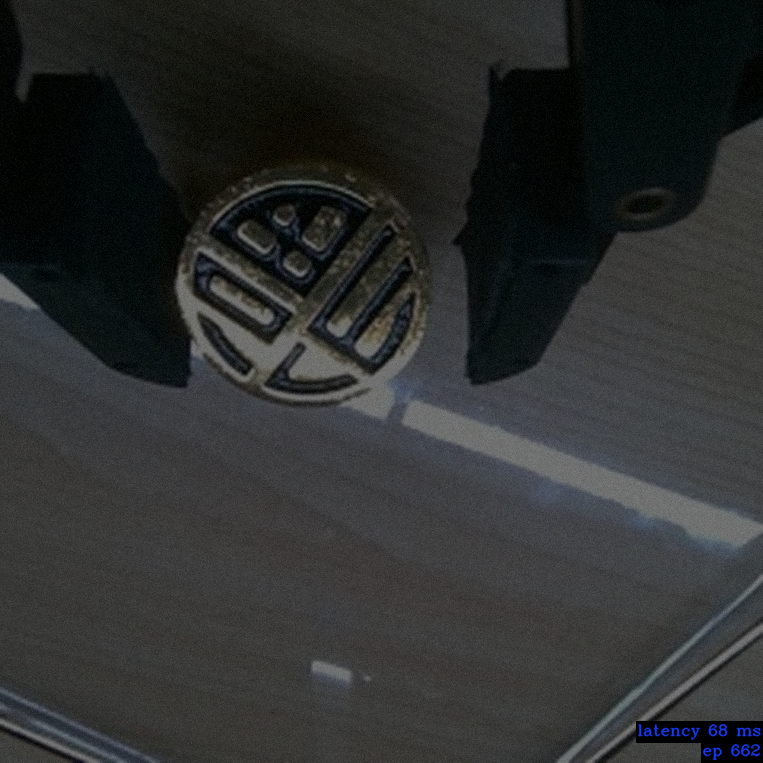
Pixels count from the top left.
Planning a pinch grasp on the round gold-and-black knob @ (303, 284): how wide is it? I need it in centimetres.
3.0 cm
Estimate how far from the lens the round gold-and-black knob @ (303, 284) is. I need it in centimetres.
8.2 cm
